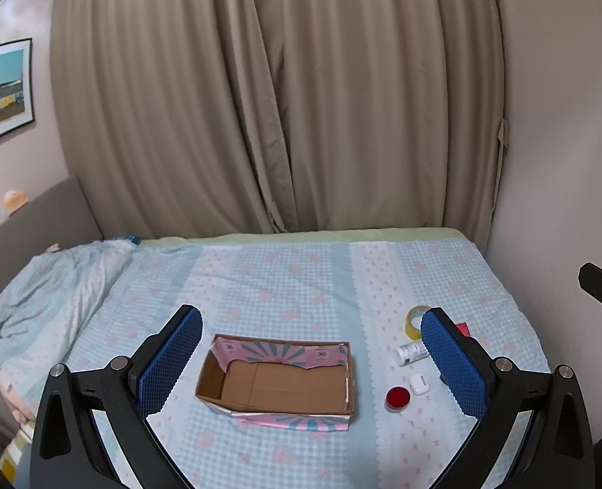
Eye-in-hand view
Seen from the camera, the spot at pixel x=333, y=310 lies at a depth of 732 millimetres.
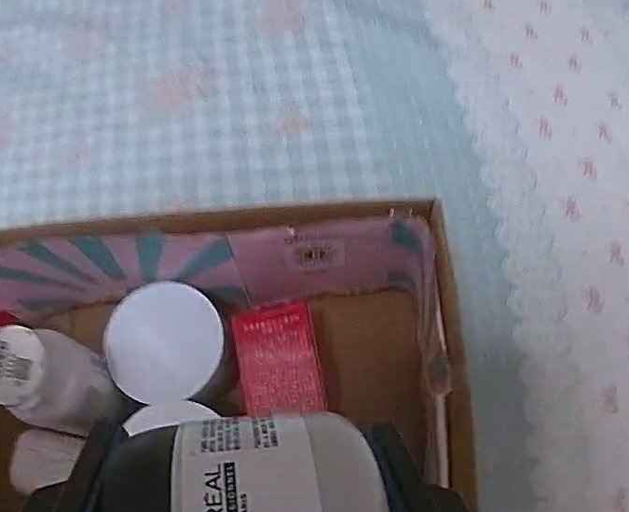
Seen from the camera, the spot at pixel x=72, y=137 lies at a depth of 366 millimetres.
